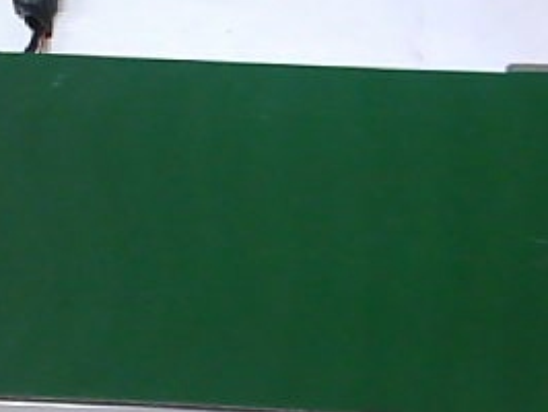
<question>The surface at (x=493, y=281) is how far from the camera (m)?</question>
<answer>0.318 m</answer>
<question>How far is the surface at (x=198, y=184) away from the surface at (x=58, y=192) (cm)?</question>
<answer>4.7 cm</answer>
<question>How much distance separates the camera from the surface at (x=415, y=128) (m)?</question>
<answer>0.362 m</answer>
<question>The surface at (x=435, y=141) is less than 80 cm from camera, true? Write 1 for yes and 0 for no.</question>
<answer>1</answer>
